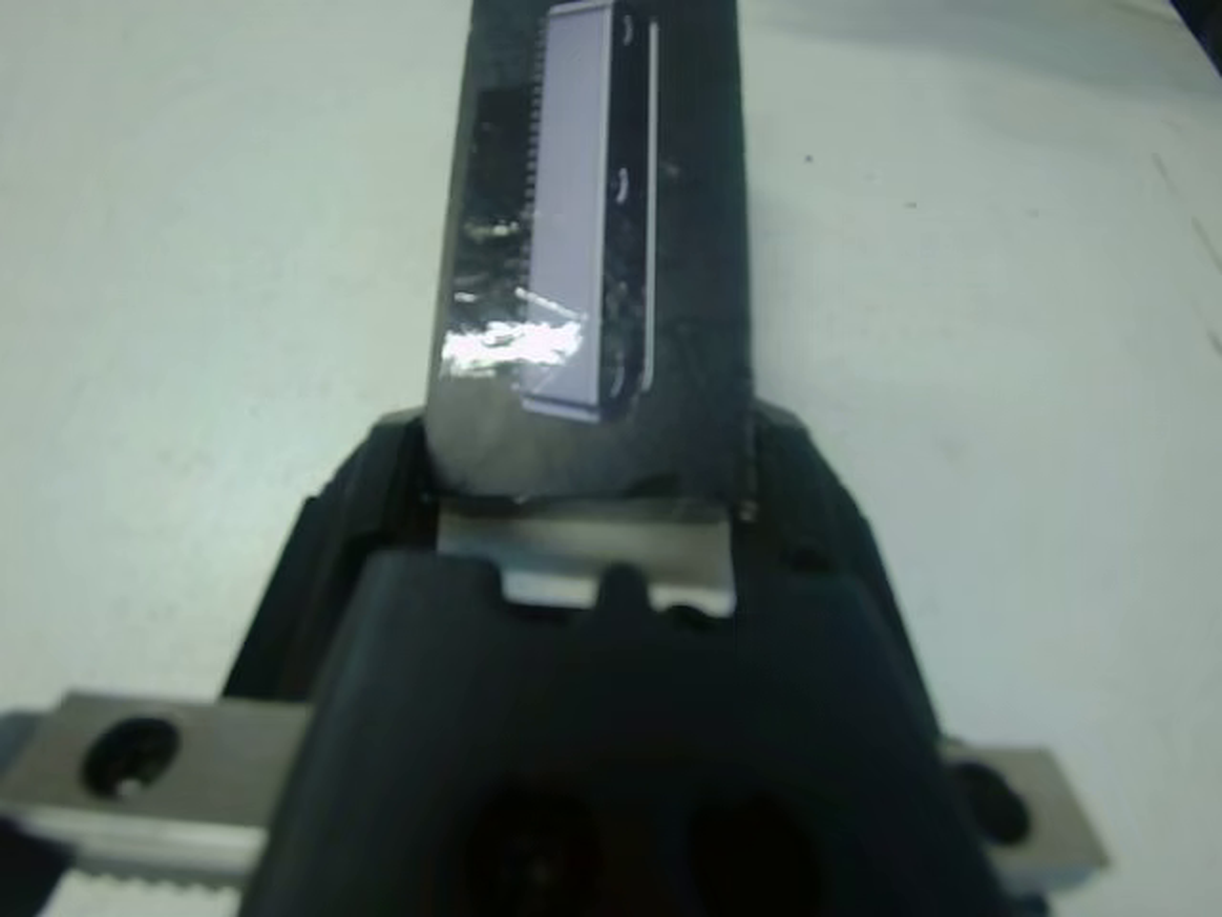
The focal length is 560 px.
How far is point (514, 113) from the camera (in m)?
0.11
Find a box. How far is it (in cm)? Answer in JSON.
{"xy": [592, 381], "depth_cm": 9.2}
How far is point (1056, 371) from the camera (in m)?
0.12
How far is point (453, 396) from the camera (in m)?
0.10
